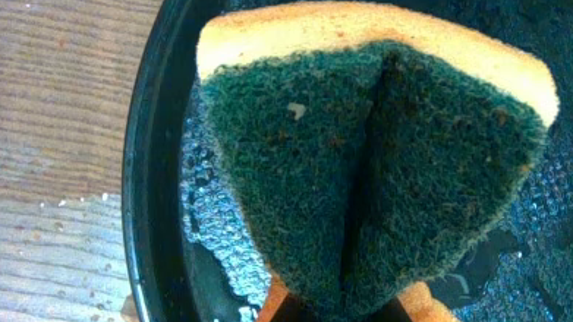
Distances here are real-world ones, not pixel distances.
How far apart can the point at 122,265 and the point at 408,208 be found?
168mm

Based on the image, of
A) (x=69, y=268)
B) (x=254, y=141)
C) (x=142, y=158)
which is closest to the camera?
(x=254, y=141)

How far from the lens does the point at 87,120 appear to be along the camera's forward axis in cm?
20.5

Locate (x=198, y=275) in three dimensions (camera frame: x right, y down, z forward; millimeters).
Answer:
(-35, 47, 203)

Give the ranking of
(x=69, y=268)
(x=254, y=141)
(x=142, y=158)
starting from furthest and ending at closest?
(x=69, y=268) → (x=142, y=158) → (x=254, y=141)

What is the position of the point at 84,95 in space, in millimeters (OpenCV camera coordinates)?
(-82, -27, 204)

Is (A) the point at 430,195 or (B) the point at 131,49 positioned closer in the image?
(A) the point at 430,195

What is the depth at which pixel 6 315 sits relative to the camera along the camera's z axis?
0.212 metres

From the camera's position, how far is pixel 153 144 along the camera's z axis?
0.189 m

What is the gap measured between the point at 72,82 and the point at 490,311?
20.2 cm

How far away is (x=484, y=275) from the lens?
20.4 centimetres

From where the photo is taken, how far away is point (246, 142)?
0.067m

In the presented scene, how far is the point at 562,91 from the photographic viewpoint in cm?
19.6

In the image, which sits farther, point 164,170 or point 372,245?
point 164,170

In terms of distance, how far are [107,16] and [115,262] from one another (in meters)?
0.102

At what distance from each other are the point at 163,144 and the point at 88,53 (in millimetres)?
51

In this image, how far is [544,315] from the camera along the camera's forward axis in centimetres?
20.4

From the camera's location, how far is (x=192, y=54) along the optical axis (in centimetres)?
19.0

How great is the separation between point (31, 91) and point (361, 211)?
0.178 m

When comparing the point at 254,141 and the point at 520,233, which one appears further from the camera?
the point at 520,233

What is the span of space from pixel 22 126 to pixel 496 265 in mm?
208

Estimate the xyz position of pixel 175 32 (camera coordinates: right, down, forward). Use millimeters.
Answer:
(-41, -48, 181)

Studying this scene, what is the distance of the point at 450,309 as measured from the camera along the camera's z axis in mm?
204
